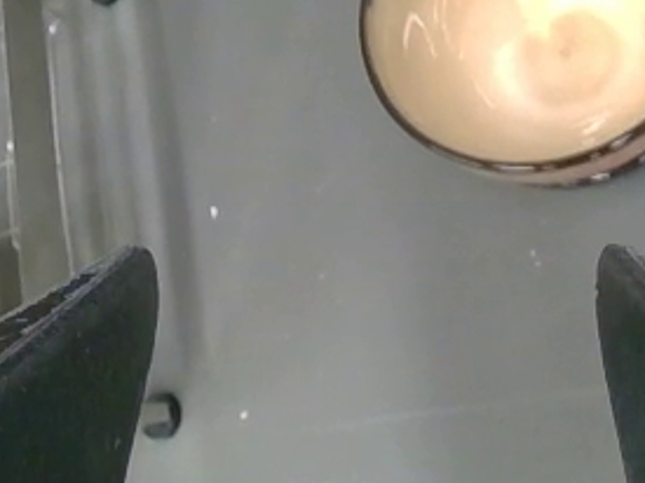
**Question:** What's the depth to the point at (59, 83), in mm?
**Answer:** 579 millimetres

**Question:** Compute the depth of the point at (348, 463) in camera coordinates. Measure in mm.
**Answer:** 438 millimetres

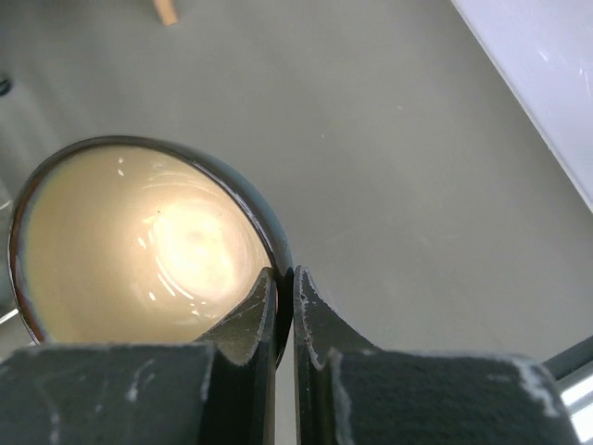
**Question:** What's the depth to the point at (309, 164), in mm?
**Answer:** 356 millimetres

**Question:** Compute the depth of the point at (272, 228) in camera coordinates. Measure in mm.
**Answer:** 128 millimetres

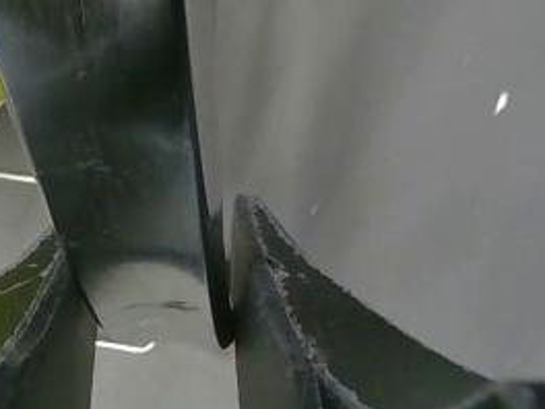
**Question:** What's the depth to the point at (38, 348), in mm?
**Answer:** 82 millimetres

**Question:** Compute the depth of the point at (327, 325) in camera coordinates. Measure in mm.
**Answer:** 92 millimetres

